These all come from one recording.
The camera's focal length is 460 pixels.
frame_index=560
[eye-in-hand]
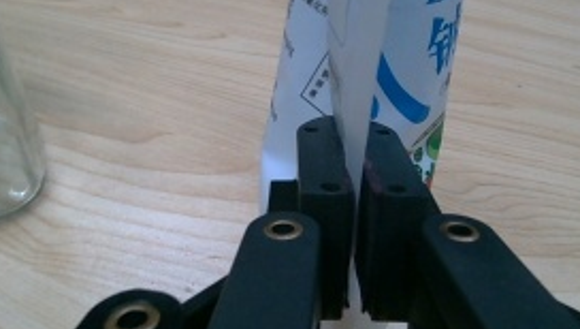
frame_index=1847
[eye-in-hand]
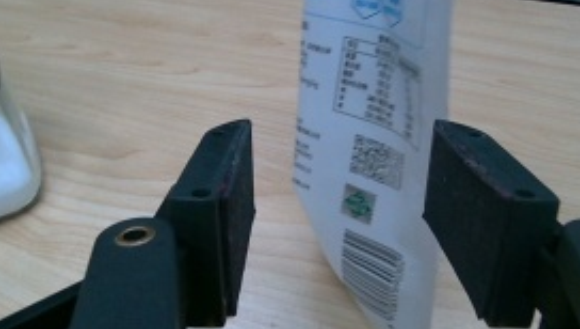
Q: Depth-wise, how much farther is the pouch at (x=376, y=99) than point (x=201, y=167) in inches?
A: 2.7 inches
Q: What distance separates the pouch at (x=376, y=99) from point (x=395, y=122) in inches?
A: 0.4 inches
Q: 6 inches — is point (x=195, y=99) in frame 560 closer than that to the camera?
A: no
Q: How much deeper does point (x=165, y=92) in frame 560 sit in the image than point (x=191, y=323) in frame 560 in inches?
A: 7.5 inches
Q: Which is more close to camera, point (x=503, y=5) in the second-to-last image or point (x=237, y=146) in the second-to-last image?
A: point (x=237, y=146) in the second-to-last image
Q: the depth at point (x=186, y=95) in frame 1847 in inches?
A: 12.9 inches
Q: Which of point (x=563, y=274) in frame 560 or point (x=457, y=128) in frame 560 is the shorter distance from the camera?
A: point (x=563, y=274) in frame 560
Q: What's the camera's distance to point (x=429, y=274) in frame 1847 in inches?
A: 6.0 inches
